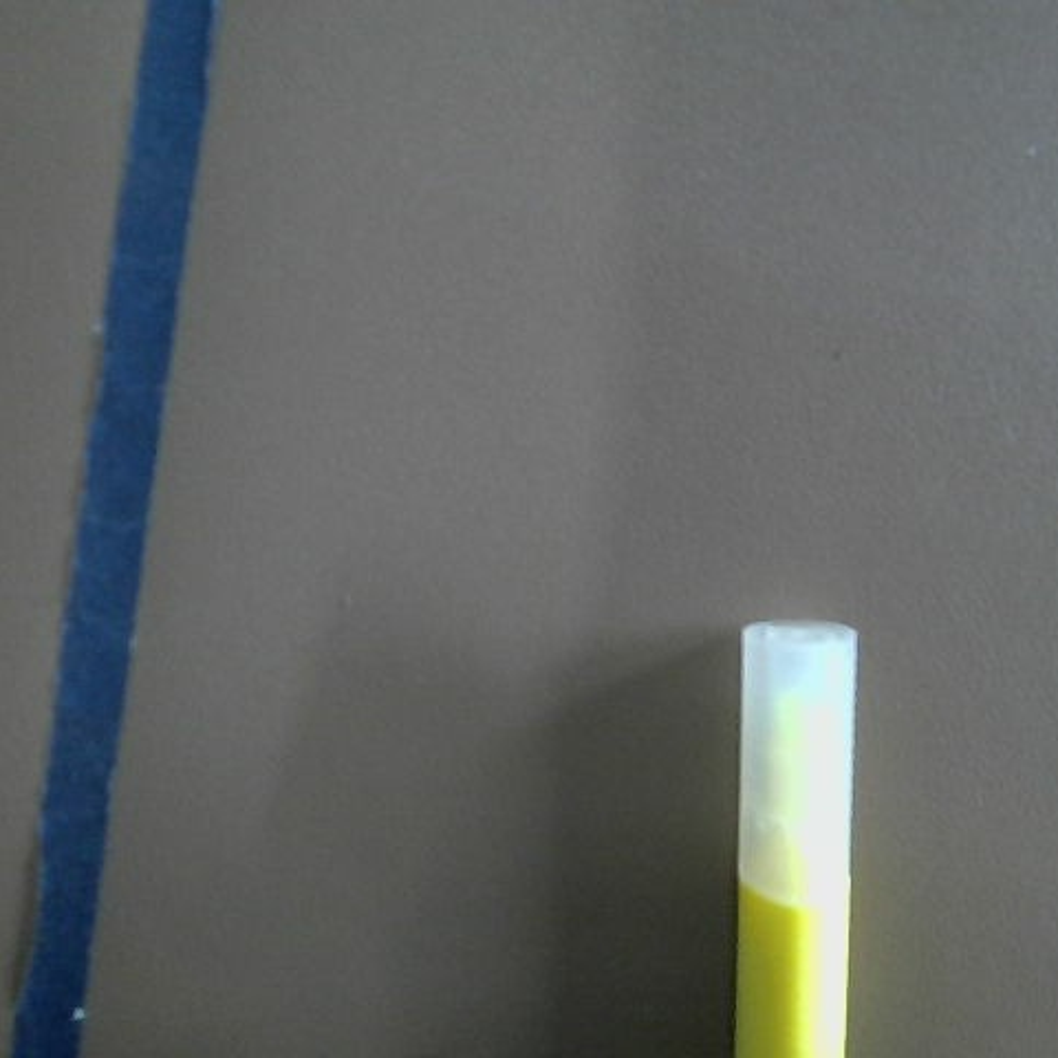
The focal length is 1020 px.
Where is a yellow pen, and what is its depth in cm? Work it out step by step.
Position in the image: (796, 662)
Opposite edges: (739, 838), (849, 841)
Apparent size = sqrt((849 - 739)^2 + (841 - 838)^2) = 110 px
Real size: about 1.5 cm
Depth = focal length * real size / apparent size = 1020 * 1.5 / 110 = 13.9 cm
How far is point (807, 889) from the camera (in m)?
0.138
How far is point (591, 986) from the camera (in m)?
0.151
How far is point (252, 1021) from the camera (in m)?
0.151
